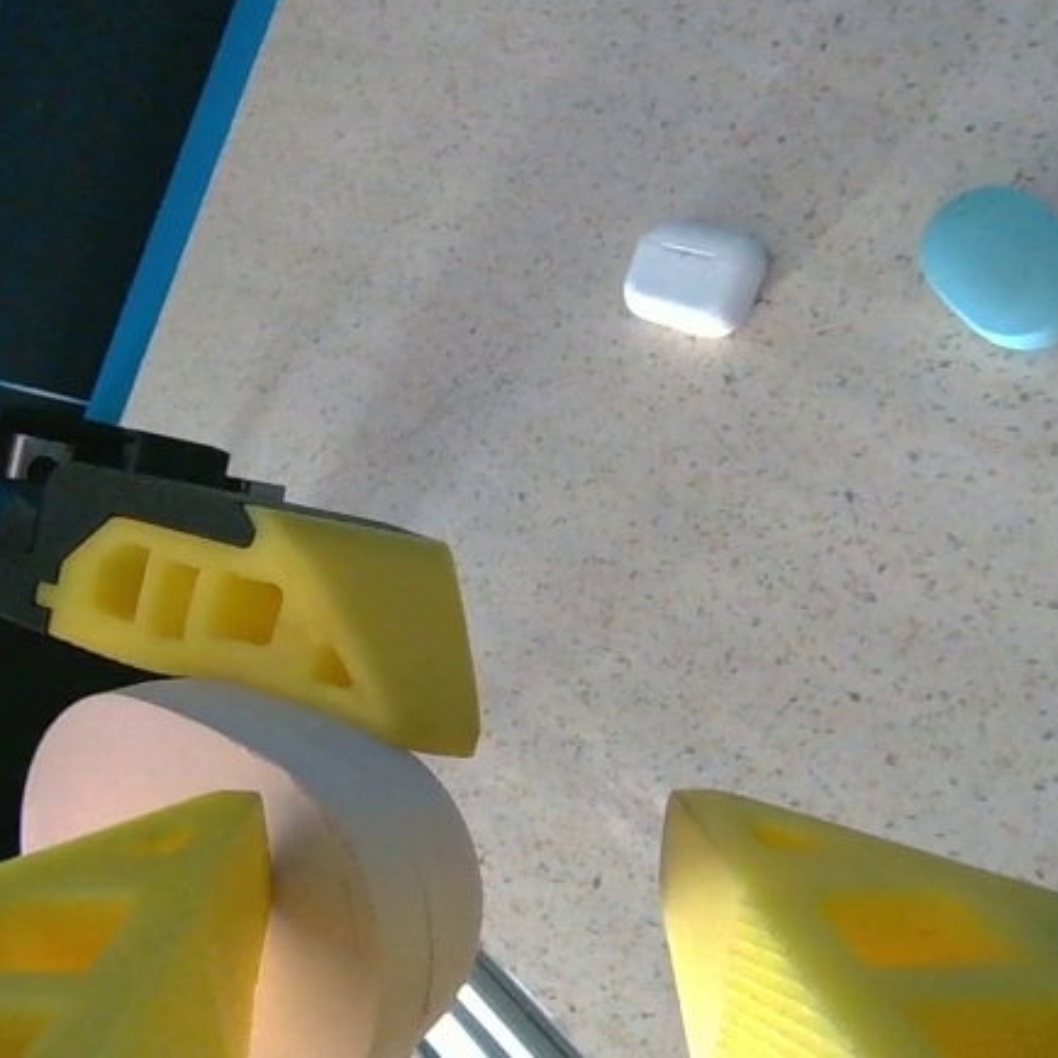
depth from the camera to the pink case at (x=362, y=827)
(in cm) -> 9.6 centimeters
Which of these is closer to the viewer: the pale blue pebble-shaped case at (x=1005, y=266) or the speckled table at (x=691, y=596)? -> The pale blue pebble-shaped case
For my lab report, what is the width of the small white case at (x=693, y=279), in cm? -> 5.6 centimeters
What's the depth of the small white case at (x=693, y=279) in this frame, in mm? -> 396 millimeters
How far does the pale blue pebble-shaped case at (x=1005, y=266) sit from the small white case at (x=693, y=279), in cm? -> 11.8 centimeters
